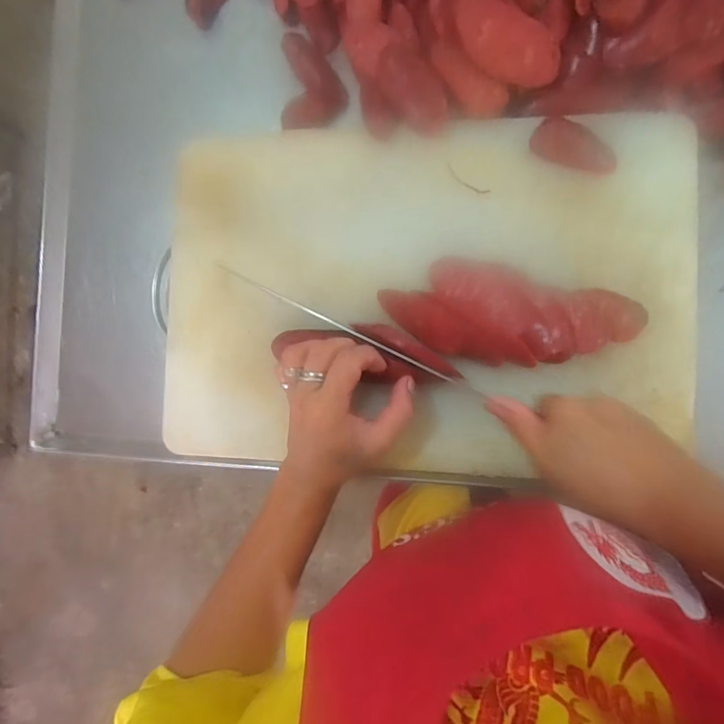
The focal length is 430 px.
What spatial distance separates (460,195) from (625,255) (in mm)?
138

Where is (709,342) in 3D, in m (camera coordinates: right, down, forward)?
(0.291, -0.016, 0.360)

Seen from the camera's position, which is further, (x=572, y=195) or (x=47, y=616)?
(x=47, y=616)

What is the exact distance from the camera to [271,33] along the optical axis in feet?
1.44

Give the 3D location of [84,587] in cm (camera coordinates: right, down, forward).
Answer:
(-92.5, 75.2, 143.5)

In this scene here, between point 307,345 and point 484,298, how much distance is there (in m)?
0.14

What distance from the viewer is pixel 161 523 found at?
133.1 cm

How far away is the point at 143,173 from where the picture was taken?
1.458 ft

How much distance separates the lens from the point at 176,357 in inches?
15.58

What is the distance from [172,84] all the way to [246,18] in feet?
0.33

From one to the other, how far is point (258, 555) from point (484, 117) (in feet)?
1.28

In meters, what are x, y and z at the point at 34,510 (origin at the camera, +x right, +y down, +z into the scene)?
(-1.121, 0.508, 1.475)

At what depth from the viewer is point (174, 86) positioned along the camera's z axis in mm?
444

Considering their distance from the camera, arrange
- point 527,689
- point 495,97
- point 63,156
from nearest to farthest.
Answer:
point 527,689, point 495,97, point 63,156

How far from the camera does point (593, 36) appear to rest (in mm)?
348

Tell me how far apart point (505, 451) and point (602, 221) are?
0.20 metres

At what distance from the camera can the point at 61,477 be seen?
1.46 metres

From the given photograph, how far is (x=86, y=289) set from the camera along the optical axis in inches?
17.51

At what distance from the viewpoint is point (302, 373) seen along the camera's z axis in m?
0.31

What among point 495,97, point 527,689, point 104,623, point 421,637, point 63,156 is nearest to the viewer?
point 527,689

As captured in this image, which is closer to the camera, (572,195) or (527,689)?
(527,689)

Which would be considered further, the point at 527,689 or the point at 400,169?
the point at 400,169

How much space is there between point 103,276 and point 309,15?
0.33m
